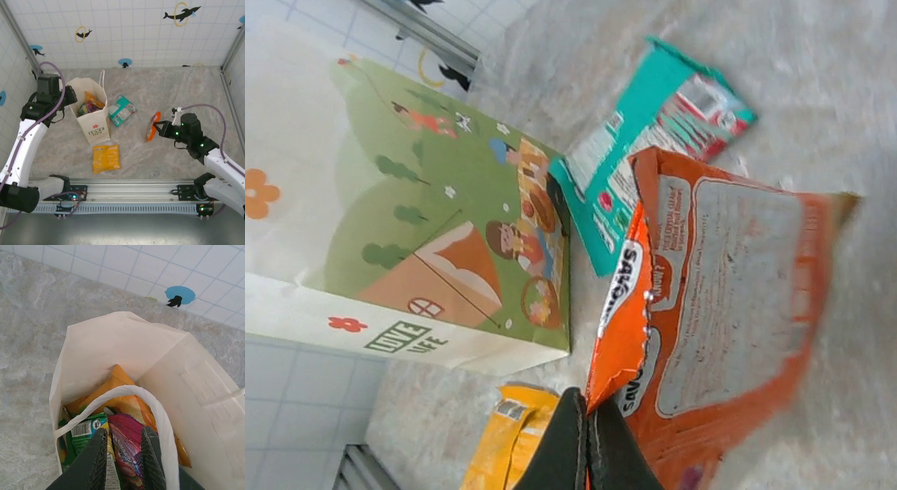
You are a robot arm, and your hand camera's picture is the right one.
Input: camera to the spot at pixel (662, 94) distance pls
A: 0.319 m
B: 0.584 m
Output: A
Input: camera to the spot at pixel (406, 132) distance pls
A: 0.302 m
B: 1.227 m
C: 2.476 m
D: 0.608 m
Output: A
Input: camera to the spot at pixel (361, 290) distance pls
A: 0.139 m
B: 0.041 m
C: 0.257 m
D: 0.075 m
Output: C
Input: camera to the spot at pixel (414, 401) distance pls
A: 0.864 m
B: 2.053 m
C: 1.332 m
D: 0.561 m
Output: D
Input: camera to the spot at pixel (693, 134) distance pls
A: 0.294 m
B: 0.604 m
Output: A
